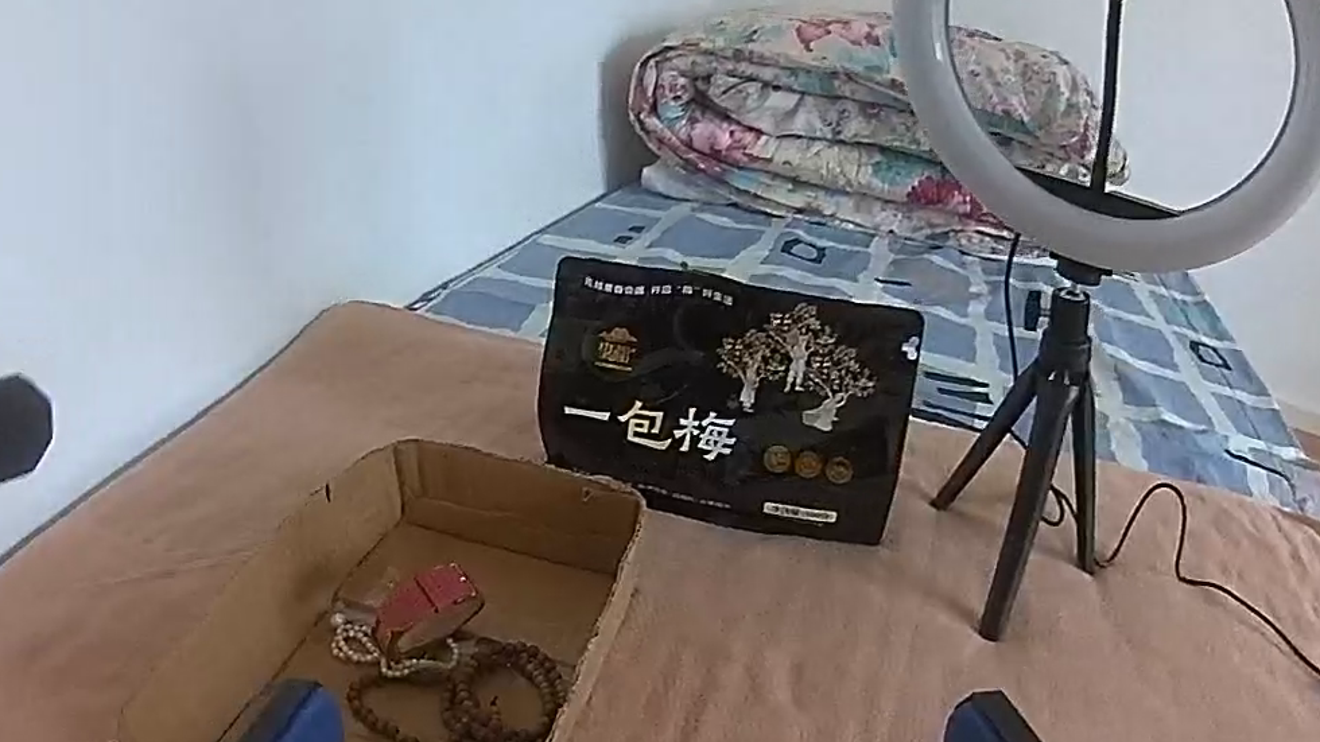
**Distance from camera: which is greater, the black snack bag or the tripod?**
the black snack bag

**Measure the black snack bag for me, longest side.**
~23.8 cm

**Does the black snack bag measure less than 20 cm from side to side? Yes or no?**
yes

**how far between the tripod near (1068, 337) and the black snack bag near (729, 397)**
~21.4 cm

